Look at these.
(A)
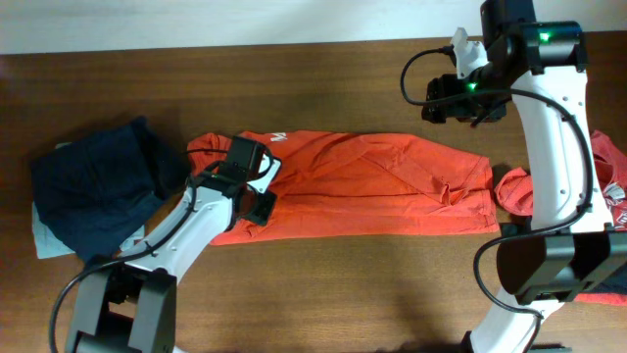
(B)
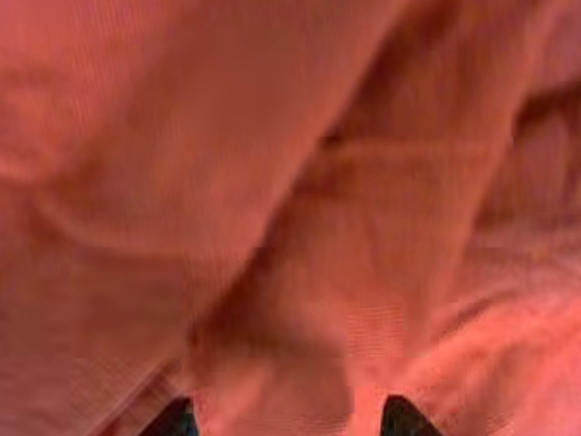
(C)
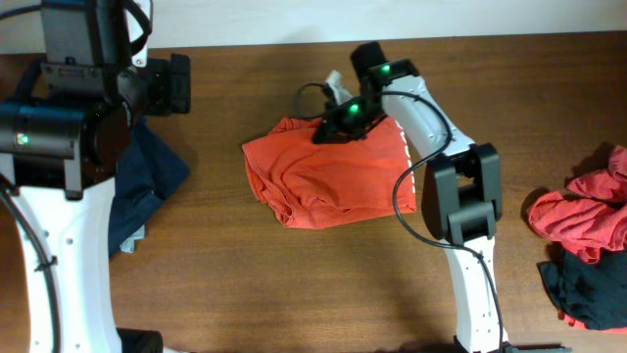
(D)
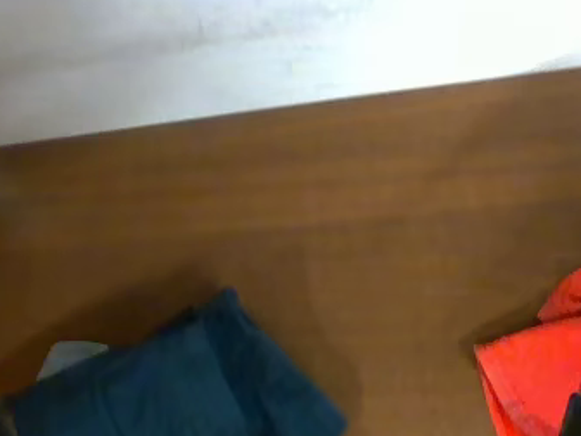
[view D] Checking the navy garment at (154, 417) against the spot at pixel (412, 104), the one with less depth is the navy garment at (154, 417).
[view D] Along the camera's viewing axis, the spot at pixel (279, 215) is 595 mm out.
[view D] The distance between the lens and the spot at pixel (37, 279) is 633 mm.
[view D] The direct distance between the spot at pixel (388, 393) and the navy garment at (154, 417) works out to 202 mm.
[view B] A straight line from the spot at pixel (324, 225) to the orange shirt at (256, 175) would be 17 mm long.
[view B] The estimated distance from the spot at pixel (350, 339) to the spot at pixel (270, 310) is 17 mm.
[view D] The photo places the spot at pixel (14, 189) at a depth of 696 mm.
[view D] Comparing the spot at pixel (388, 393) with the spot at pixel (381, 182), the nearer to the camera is the spot at pixel (388, 393).
